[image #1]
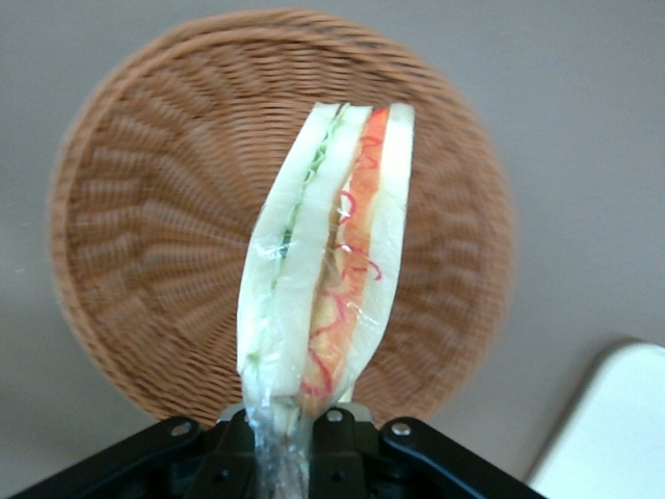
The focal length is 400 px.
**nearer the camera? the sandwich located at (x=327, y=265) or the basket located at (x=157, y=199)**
the sandwich

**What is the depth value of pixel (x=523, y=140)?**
28.8 centimetres

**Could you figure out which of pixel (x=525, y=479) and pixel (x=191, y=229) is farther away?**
pixel (x=525, y=479)

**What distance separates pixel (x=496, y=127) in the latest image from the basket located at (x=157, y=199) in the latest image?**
24.8 centimetres

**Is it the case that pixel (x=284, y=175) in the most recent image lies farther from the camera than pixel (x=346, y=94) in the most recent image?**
no

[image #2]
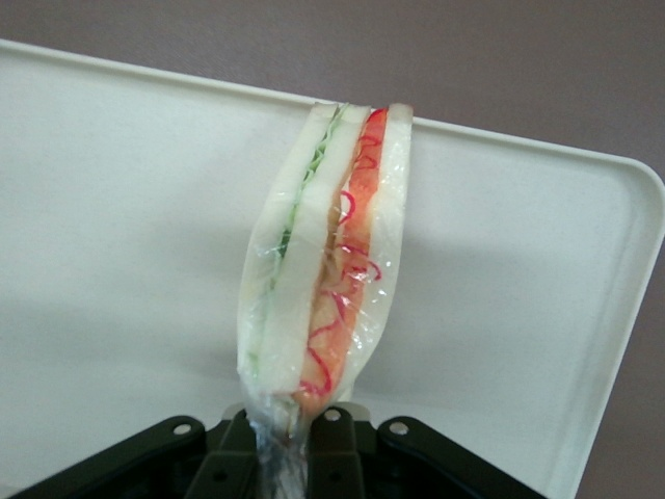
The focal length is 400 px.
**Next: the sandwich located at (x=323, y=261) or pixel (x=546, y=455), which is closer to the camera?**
the sandwich located at (x=323, y=261)

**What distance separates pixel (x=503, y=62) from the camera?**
20.7 centimetres

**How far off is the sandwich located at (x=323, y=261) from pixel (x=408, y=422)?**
5.6 centimetres

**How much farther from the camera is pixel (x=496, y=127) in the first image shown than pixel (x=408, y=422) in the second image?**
17.5 centimetres

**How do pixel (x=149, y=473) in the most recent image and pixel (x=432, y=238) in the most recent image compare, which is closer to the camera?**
pixel (x=149, y=473) in the most recent image

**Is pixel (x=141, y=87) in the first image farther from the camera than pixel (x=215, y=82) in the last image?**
yes

